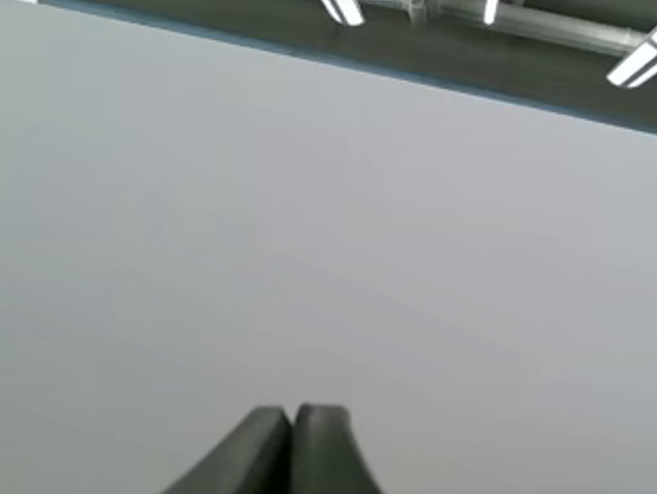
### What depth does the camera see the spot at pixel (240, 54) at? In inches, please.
Somewhere near 22.9in.

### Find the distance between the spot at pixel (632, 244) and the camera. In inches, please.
Somewhere near 21.9in.

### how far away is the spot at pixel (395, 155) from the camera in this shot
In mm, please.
Looks like 574mm.

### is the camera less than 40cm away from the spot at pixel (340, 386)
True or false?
false

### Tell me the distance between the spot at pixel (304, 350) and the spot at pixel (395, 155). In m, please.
About 0.152m apart.

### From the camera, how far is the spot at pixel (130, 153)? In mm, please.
Looks like 600mm.

